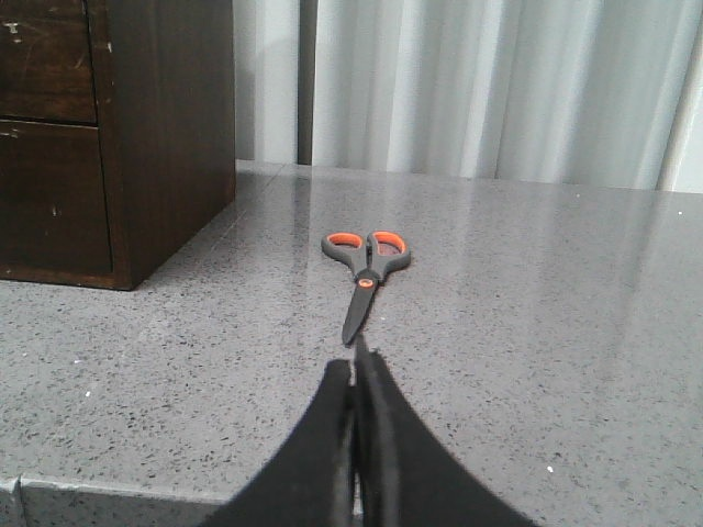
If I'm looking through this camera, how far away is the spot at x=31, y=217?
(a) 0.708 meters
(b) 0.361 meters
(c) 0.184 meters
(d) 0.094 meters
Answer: (b) 0.361 meters
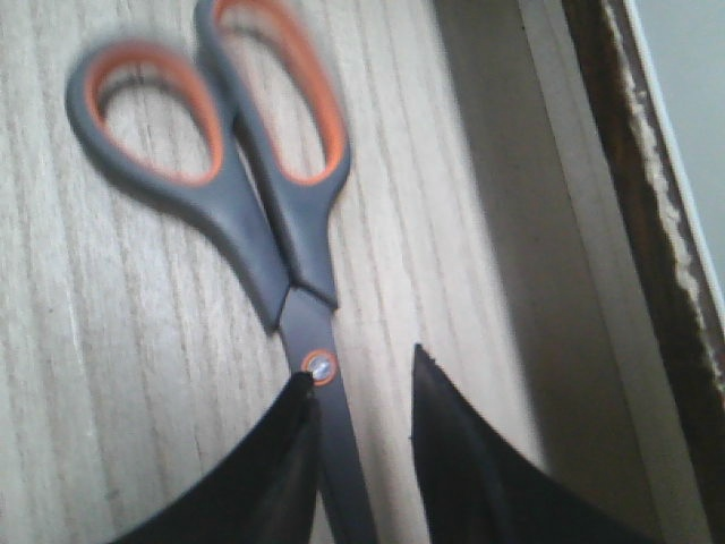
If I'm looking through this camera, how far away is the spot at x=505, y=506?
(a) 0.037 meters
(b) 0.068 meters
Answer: (b) 0.068 meters
